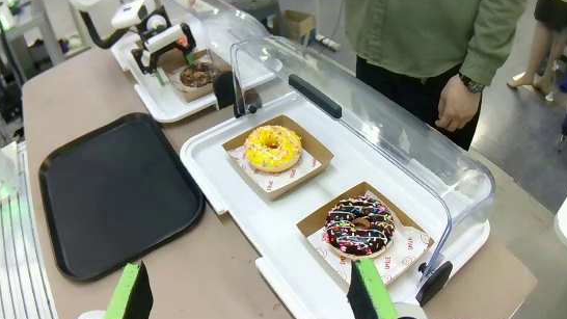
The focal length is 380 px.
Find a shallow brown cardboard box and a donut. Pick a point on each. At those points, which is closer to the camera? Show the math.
Shallow brown cardboard box: at (191, 94), depth ≈ 76.9 cm
Donut: at (271, 145), depth ≈ 62.6 cm
Compare the depths: 62.6 < 76.9
Closer to the camera: donut
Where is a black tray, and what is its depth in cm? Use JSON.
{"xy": [119, 192], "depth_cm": 61.6}
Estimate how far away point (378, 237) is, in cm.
46.4
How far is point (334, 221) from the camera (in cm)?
48.9
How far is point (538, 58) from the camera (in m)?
1.737
